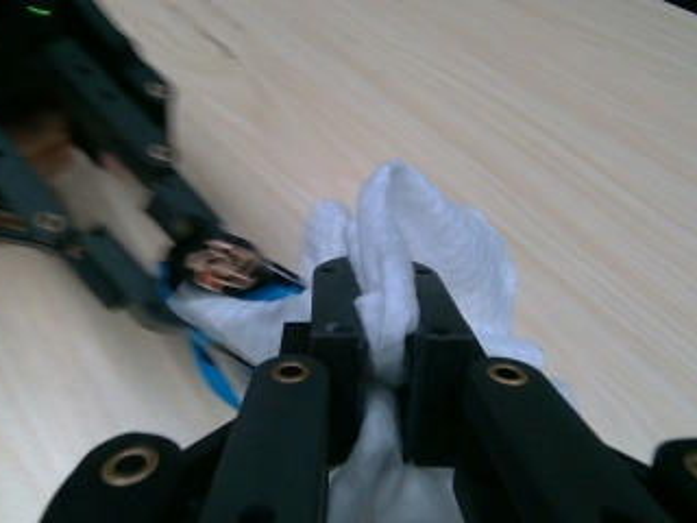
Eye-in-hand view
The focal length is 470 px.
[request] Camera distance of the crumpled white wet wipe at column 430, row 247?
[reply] about 12.5 cm
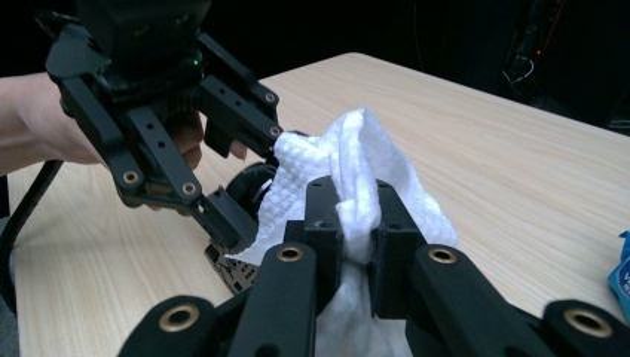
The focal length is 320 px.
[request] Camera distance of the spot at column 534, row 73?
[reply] about 160.8 cm
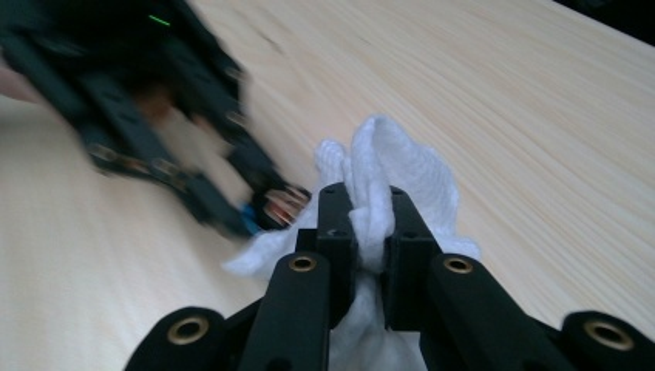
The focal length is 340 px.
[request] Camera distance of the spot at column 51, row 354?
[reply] about 15.4 cm
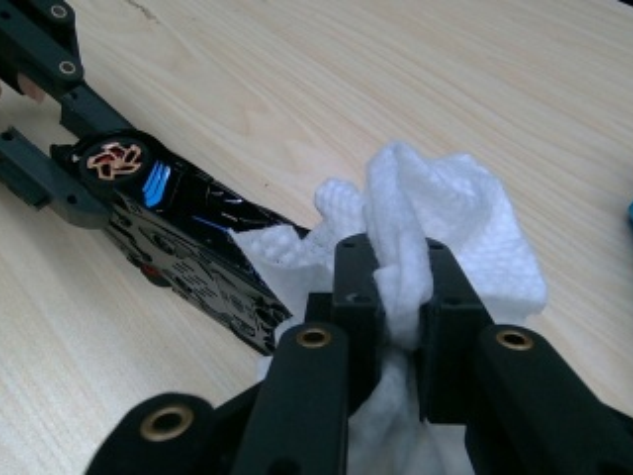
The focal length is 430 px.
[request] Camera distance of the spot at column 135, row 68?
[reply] about 28.3 cm
